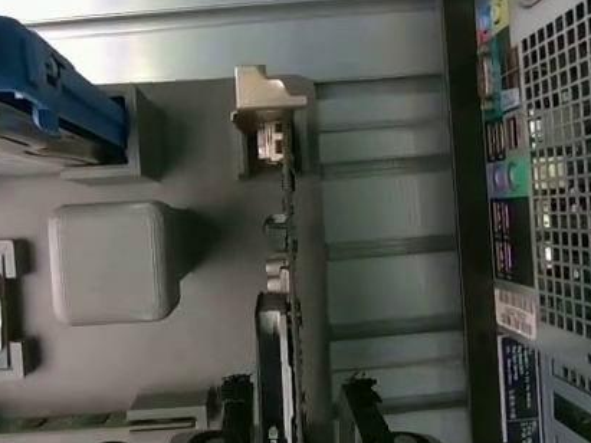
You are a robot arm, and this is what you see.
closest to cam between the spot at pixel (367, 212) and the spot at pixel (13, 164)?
spot at pixel (13, 164)
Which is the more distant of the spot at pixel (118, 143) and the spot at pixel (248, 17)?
spot at pixel (248, 17)
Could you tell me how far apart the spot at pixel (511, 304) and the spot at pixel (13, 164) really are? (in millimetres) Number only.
216
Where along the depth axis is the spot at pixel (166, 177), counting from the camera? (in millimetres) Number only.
268
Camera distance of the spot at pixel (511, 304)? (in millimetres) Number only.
255
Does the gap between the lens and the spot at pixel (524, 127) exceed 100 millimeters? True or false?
true
